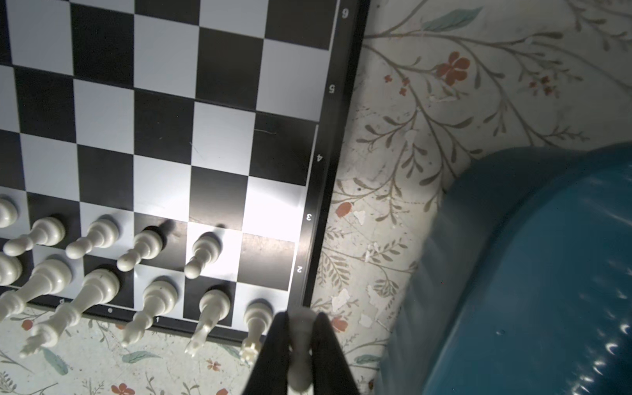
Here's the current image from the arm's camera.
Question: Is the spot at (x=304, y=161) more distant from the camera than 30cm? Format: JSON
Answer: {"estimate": false}

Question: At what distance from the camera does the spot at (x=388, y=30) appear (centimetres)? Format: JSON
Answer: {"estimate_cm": 13.4}

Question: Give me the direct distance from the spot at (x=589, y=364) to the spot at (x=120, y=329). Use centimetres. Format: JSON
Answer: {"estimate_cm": 32.7}

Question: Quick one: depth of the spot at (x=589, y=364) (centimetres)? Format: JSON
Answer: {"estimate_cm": 19.3}

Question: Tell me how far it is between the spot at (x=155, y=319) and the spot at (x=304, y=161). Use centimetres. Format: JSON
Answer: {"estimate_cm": 13.7}

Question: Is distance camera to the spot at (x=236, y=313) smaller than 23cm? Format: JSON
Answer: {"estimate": true}

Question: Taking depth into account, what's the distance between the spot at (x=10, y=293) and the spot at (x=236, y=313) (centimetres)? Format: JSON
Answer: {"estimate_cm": 11.7}

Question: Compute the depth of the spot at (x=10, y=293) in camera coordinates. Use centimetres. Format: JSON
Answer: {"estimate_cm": 13.2}

